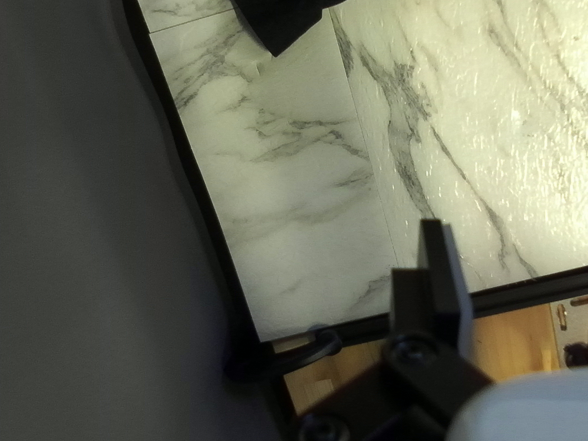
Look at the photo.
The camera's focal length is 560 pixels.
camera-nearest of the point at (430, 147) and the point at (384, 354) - The point at (384, 354)
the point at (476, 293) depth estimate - 547 millimeters
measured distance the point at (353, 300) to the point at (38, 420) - 305 millimeters
